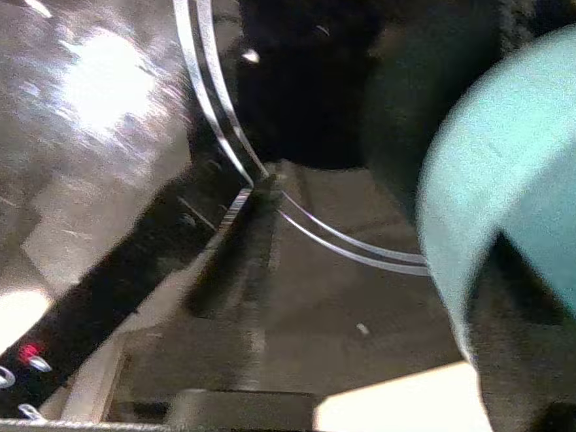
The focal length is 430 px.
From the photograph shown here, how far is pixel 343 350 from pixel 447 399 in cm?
7.7

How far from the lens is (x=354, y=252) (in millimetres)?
161

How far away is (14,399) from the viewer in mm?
189

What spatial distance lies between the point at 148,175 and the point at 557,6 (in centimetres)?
13.4

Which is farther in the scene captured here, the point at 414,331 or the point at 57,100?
the point at 414,331

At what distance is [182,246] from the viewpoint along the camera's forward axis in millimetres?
155

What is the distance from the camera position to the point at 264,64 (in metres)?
0.123

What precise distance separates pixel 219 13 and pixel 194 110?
0.028 metres

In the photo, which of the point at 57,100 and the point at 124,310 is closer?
the point at 57,100

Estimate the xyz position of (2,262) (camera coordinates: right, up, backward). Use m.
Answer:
(-0.097, -0.016, -0.153)

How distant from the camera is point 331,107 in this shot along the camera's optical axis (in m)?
0.131

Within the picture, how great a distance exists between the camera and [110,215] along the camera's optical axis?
146mm

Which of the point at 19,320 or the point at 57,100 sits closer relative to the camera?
the point at 57,100

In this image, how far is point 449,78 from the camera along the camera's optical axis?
12.8 cm

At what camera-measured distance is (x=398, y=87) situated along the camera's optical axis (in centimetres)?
12.8

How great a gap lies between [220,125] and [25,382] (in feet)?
0.460

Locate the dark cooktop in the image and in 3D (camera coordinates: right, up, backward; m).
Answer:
[99,170], at (-0.058, 0.014, -0.137)

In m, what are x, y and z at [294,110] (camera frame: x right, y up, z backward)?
(0.002, 0.032, -0.130)
